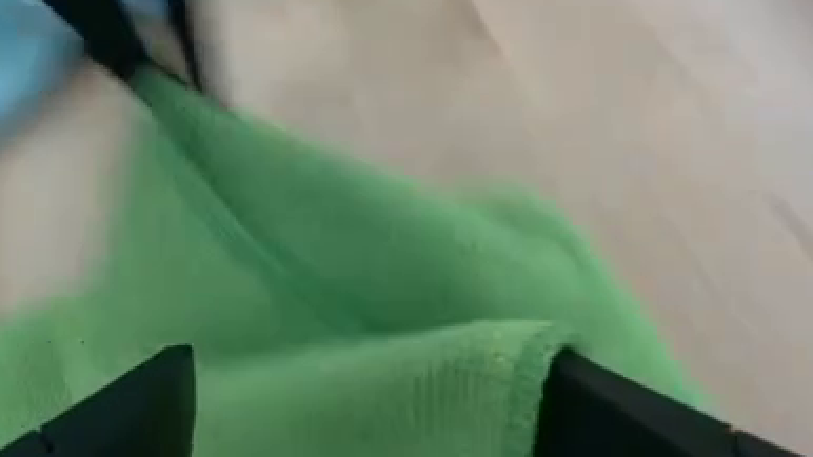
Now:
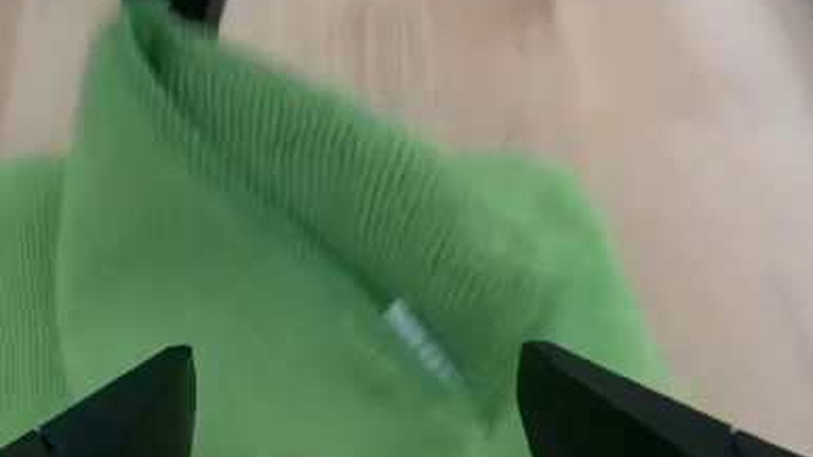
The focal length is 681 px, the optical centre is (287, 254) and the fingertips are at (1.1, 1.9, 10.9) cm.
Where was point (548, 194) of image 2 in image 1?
[517, 211]
